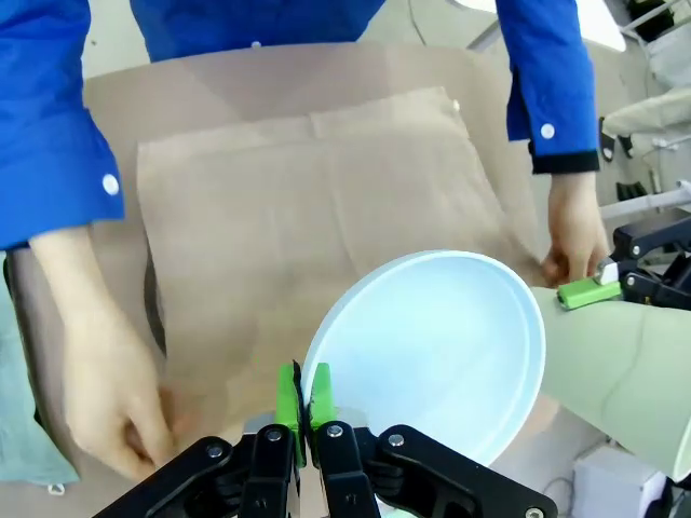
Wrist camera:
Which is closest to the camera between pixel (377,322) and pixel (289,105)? pixel (377,322)
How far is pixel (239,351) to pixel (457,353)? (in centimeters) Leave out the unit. 28.2
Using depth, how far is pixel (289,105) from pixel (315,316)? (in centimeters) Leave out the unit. 24.8
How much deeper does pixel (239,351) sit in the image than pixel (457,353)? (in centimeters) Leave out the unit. 22.8
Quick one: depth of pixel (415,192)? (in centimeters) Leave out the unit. 46.4
